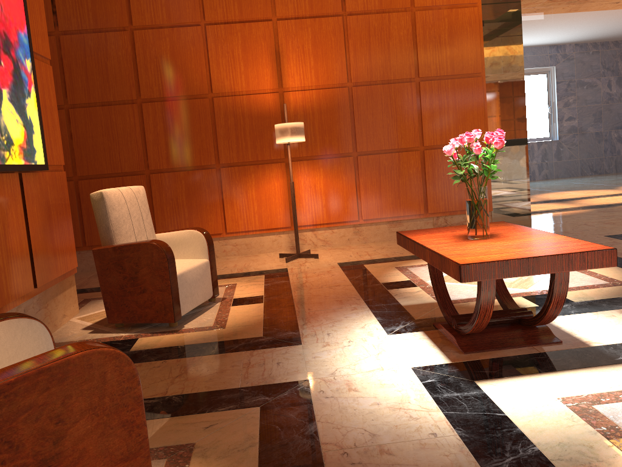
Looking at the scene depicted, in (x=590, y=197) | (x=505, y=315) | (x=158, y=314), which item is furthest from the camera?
(x=590, y=197)

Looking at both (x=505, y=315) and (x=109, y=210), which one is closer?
(x=505, y=315)

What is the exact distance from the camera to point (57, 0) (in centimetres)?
590

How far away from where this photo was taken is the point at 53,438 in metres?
1.35

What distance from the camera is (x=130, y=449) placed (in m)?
1.49

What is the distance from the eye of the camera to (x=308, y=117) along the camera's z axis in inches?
245

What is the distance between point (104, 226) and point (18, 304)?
0.74 meters

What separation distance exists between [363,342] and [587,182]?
11.0 meters

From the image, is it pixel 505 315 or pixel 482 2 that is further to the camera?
pixel 482 2

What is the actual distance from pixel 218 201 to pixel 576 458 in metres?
4.96

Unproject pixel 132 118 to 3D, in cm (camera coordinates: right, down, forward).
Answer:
(-202, -105, 607)

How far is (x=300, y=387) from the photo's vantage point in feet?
8.21

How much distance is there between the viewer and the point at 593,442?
184 cm

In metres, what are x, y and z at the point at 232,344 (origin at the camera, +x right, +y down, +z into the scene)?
(-0.47, 0.78, 3.19)

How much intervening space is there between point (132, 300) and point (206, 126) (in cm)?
295

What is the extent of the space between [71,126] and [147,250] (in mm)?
3166

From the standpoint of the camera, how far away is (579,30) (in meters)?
12.4

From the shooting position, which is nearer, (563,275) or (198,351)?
(563,275)

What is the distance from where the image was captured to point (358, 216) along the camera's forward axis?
6.40 m

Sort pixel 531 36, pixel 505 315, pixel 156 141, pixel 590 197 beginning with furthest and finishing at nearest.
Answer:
1. pixel 531 36
2. pixel 590 197
3. pixel 156 141
4. pixel 505 315

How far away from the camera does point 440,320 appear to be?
10.8 ft

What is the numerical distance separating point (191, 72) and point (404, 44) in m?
2.47

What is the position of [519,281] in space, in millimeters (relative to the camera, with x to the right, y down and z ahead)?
(1573, 523, 4070)
